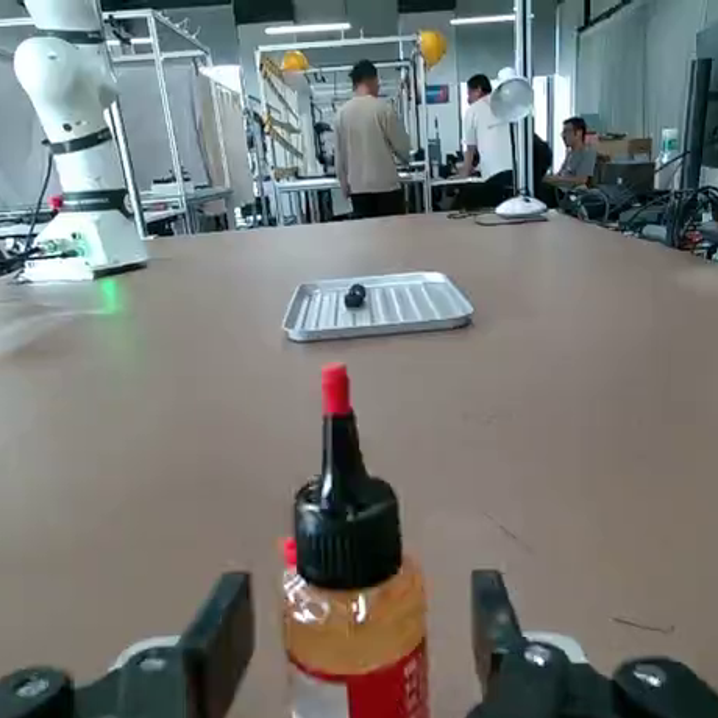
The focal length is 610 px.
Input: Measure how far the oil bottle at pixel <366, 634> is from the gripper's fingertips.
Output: 3.7 cm
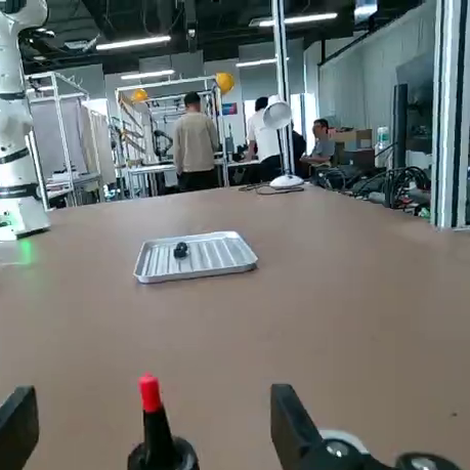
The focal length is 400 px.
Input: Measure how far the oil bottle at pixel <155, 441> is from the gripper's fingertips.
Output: 3.6 cm
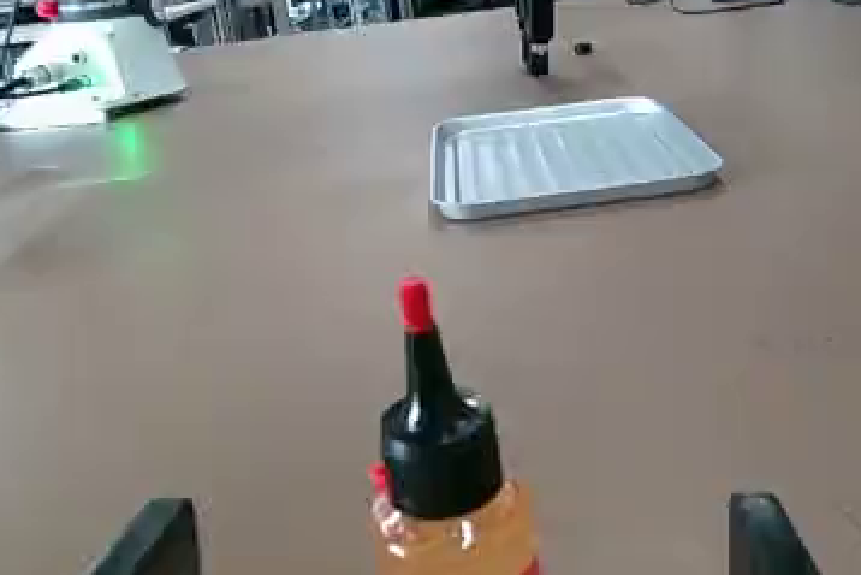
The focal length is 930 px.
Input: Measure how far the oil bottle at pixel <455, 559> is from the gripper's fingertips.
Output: 2.5 cm
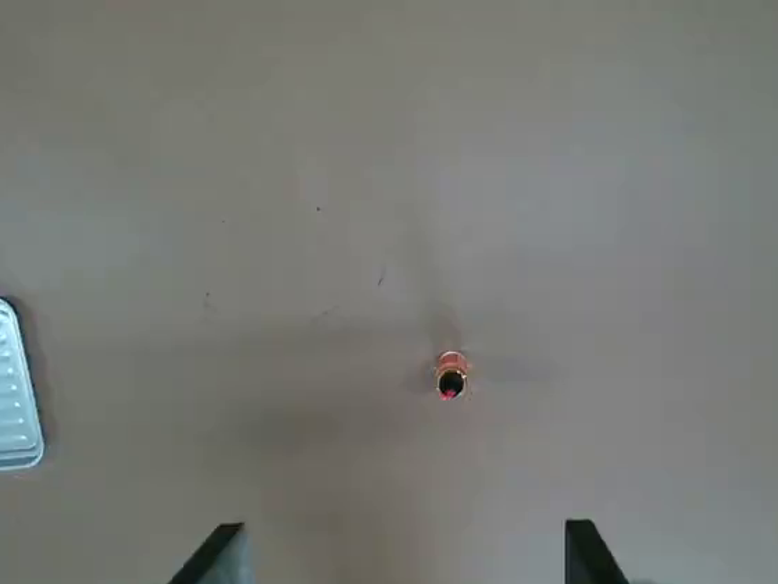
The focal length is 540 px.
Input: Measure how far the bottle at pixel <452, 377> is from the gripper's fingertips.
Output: 38.4 cm
